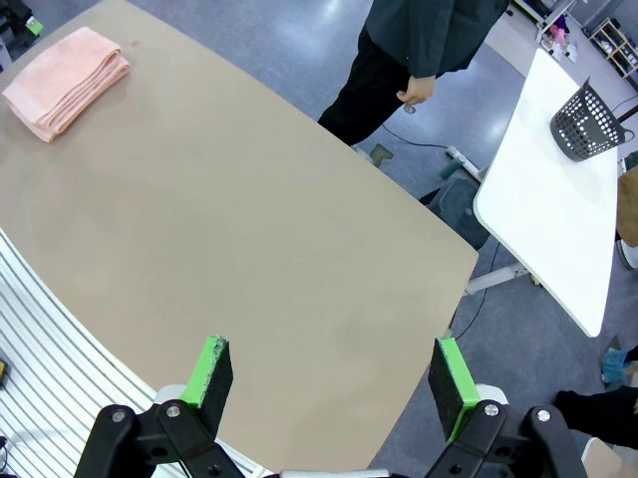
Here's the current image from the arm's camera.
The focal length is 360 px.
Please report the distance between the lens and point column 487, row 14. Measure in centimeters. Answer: 74 cm
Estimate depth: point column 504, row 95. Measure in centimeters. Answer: 242 cm
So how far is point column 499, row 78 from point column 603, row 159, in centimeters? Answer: 173 cm
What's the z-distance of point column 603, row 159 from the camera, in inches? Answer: 45 in
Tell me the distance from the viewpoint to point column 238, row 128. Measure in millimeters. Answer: 683 mm
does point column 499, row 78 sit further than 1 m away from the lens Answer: yes
